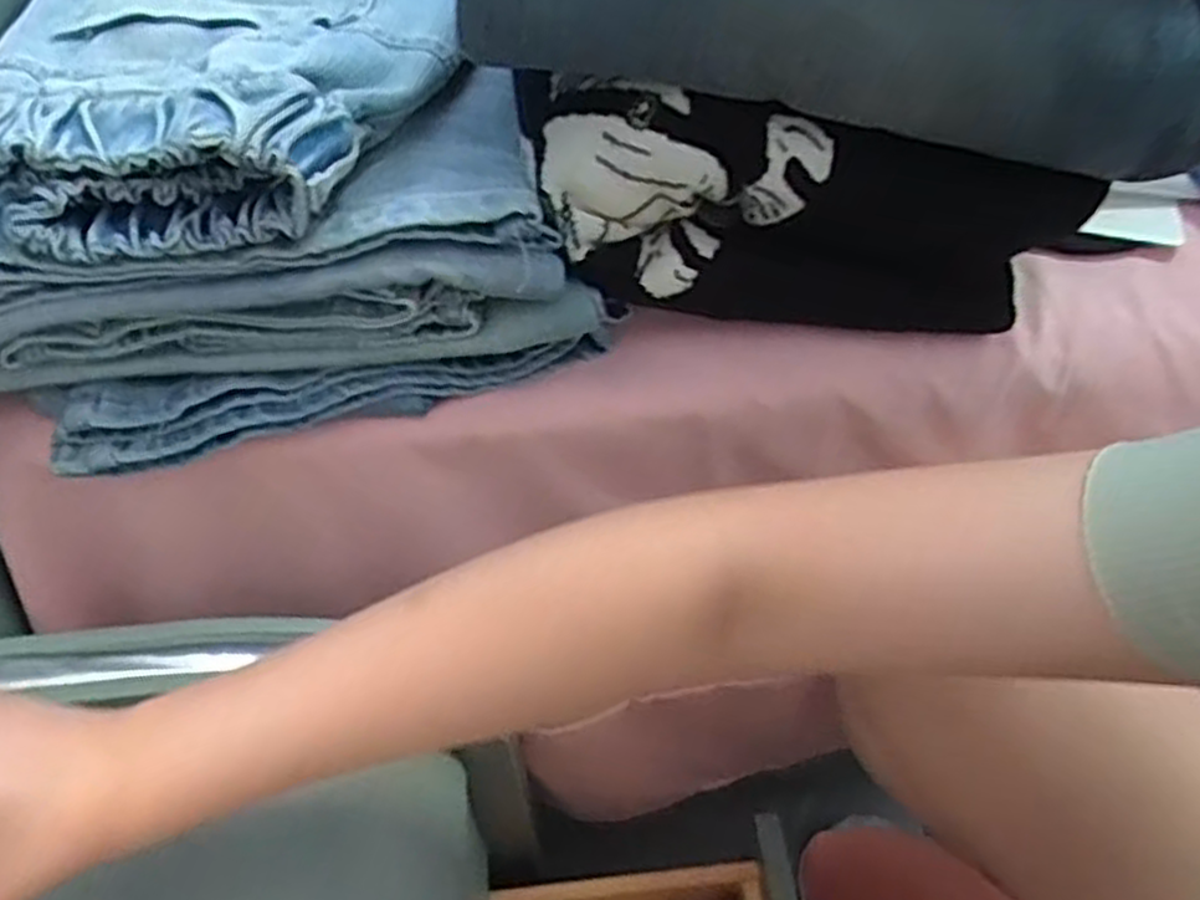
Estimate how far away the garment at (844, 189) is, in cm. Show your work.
Endpoints: (515, 99), (1108, 189)
Real span ≈ 25.0 cm
Span in pixels = √((1108 − 515)² + (189 − 99)²) = 600 px
Focal length ≈ 930 px
Distance from the camera = focal length × real span / span in pixels = 930 × 25.0 / 600 = 38.8 cm
